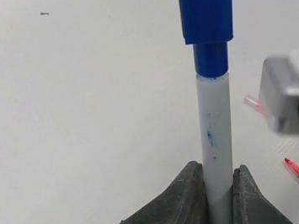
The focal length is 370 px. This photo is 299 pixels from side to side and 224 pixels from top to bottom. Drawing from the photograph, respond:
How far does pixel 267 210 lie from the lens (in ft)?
0.291

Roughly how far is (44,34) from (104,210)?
10.95 inches

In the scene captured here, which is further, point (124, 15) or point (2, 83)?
point (124, 15)

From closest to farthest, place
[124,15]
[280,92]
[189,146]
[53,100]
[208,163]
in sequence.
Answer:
1. [208,163]
2. [280,92]
3. [189,146]
4. [53,100]
5. [124,15]

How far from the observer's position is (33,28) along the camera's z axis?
576 mm

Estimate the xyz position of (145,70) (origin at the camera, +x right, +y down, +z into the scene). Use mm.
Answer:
(-2, -58, 527)

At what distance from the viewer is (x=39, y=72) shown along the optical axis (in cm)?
53.3

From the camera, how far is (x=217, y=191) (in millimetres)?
117

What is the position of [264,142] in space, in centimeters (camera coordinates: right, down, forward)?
(14.8, 4.0, 45.6)

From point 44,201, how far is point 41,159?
0.052 m

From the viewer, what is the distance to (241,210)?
91mm

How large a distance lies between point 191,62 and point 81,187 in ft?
0.744

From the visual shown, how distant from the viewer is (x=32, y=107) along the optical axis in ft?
1.653

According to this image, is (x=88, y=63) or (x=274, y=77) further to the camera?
(x=88, y=63)

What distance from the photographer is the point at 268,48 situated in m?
0.538

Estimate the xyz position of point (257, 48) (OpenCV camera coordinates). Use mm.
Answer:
(163, -97, 539)

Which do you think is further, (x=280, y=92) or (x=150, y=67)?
(x=150, y=67)

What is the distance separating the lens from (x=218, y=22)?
86 mm

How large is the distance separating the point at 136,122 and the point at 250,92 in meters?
0.162

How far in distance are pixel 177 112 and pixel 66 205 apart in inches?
6.84

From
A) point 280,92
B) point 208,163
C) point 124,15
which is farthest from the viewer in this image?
point 124,15

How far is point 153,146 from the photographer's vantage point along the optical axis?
0.464m

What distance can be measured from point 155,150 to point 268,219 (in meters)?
0.380
